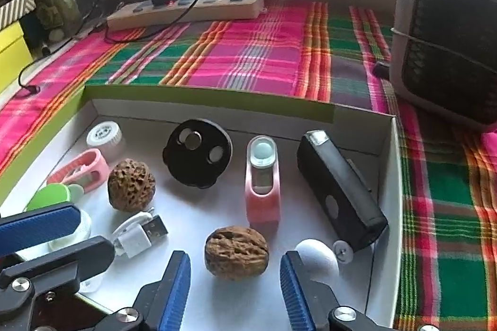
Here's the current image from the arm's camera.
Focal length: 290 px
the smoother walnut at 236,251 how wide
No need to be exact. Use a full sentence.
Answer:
The breadth of the smoother walnut at 236,251 is about 3 centimeters.
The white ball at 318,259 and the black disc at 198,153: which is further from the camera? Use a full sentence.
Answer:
For the white ball at 318,259 versus the black disc at 198,153, the deeper object is the black disc.
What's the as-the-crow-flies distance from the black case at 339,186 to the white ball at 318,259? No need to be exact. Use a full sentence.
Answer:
Measured point to point, the black case at 339,186 and the white ball at 318,259 are 4 centimeters apart.
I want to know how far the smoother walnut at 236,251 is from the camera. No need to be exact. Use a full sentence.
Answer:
The picture puts the smoother walnut at 236,251 at a depth of 13 centimeters.
